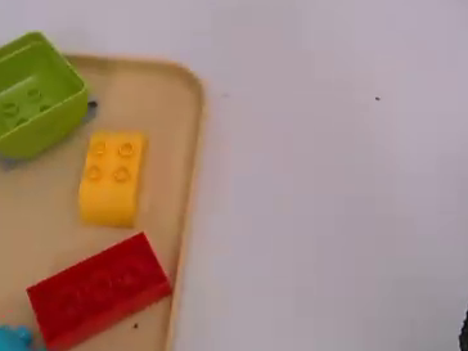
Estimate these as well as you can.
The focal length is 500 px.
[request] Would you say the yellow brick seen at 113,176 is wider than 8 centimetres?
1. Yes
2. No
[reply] 2.
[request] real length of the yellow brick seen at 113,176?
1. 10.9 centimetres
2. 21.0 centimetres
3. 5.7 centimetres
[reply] 3.
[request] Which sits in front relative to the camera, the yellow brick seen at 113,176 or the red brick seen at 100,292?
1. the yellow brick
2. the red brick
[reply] 2.
